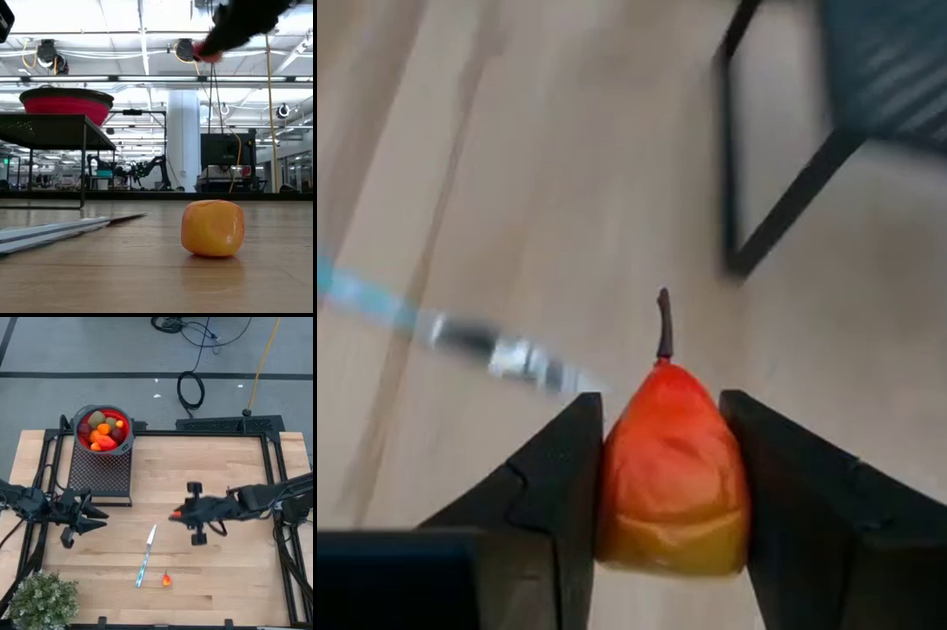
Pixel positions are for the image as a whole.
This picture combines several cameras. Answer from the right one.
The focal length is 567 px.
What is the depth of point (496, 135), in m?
0.36
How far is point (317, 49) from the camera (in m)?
0.35
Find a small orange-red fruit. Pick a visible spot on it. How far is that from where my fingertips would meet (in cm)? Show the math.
Where the fingertips would meet: at (657, 414), depth ≈ 10.9 cm
Small orange-red fruit: at (669, 473), depth ≈ 8.6 cm
Forward = object depth - fingertip depth = 8.6 - 10.9 = -2.3 cm
Right of the fingertips ≈ 0.0 cm
Down from the fingertips ≈ 0.5 cm
Straight-line distance = √(forward² + right² + down²) = √((-2.3)² + 0.0² + 0.5²) = 2.4 cm
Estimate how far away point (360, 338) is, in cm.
28.2
